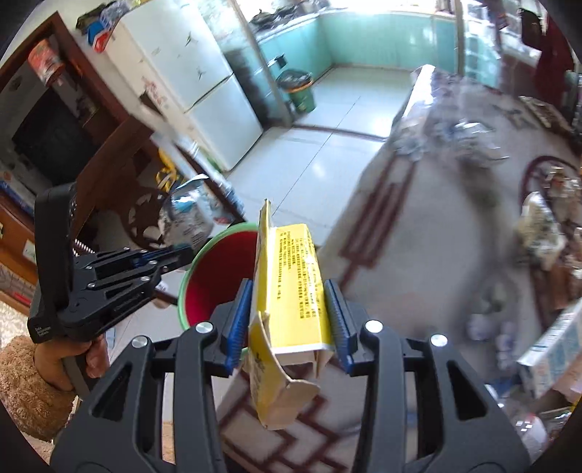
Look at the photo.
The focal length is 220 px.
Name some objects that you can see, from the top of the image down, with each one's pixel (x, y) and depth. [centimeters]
- green trash can: [297, 83], 155.3 cm
- red and green bucket: [214, 277], 46.4 cm

